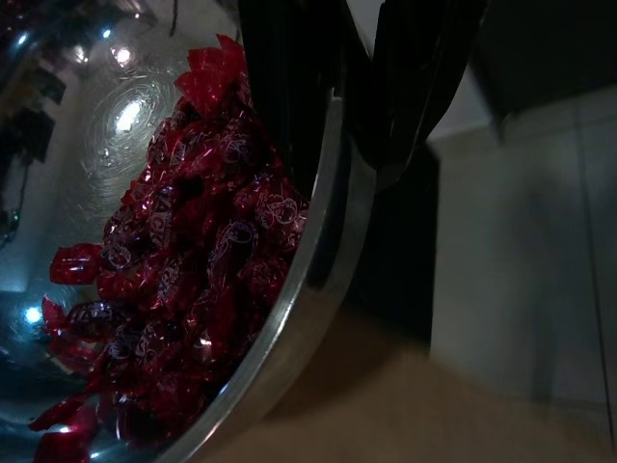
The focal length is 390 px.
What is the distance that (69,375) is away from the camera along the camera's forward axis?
6.63 inches

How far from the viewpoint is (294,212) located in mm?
123

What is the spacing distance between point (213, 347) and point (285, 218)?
4.7 cm

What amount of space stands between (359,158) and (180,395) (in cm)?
9.7

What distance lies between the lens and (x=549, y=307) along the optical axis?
32.34 inches

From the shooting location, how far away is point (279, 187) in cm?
12.8

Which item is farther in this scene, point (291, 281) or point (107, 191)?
point (107, 191)

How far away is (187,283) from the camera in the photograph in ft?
0.441

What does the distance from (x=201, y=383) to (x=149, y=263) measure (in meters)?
0.046

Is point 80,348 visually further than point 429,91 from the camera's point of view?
Yes

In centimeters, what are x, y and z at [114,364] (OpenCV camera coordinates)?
(-7.2, 5.0, 14.3)

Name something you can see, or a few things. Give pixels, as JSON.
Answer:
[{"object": "shiny steel bowl", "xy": [318, 290]}]

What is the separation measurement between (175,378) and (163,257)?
0.041m

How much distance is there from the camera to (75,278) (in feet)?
0.563

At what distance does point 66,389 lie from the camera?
0.549 ft

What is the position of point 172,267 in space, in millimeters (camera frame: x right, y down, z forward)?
(-48, 14, 138)

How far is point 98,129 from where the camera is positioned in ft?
0.590
